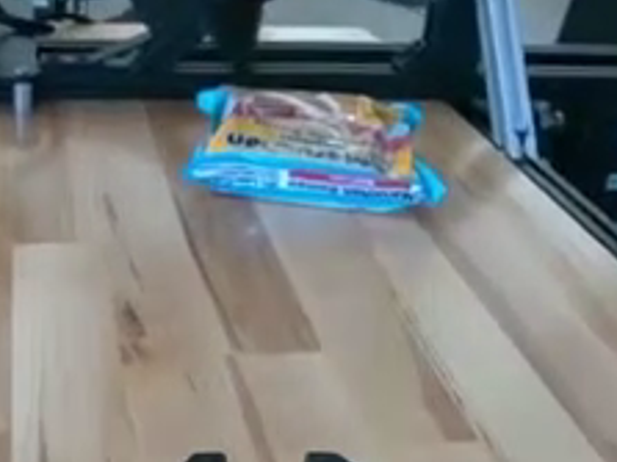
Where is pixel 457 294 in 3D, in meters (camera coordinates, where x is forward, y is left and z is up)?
(0.447, -0.071, -0.032)

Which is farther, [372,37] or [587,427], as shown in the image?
[372,37]

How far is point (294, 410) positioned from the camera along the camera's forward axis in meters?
0.348

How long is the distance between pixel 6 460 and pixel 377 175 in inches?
10.63

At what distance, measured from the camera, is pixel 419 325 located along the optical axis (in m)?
0.416

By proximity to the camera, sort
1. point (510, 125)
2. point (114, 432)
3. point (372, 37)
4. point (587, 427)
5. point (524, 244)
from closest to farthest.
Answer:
1. point (114, 432)
2. point (587, 427)
3. point (524, 244)
4. point (510, 125)
5. point (372, 37)

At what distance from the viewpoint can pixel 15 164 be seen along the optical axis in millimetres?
518

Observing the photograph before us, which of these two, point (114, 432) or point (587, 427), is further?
point (587, 427)

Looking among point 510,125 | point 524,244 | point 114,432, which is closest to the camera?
point 114,432

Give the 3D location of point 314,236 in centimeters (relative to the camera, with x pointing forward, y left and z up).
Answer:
(48.3, -0.1, -0.4)

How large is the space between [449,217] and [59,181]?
22.2 centimetres

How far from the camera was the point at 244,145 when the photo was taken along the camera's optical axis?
0.507 m

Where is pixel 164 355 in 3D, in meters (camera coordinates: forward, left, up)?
(0.370, 0.061, -0.052)

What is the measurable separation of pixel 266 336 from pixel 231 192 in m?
0.137

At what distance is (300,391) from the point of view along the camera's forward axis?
35.9cm

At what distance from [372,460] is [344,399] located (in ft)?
0.119

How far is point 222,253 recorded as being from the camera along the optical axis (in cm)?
45.3

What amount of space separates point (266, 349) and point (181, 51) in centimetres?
31.1

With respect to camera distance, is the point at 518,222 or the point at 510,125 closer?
the point at 518,222

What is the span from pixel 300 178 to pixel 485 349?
15.0cm

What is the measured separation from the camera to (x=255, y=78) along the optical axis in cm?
65.2

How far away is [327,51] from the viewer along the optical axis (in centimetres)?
70.5

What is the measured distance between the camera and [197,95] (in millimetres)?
592
